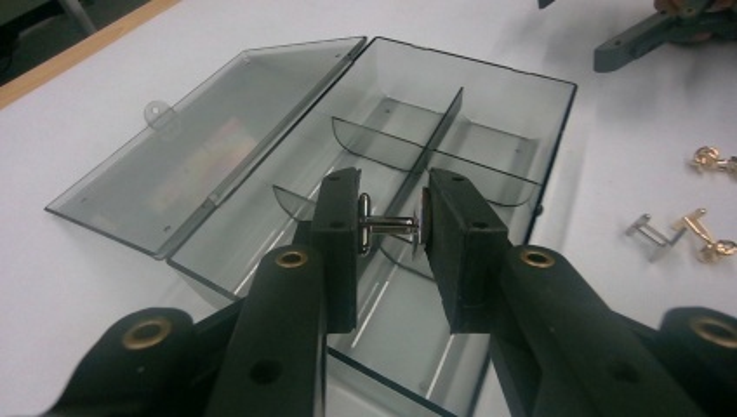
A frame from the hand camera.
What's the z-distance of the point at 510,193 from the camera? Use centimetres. 20.2 cm
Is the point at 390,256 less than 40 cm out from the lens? yes
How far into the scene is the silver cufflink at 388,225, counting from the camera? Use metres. 0.111 m
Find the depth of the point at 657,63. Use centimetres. 28.8 cm
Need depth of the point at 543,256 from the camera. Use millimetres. 77 mm
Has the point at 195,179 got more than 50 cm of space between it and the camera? no
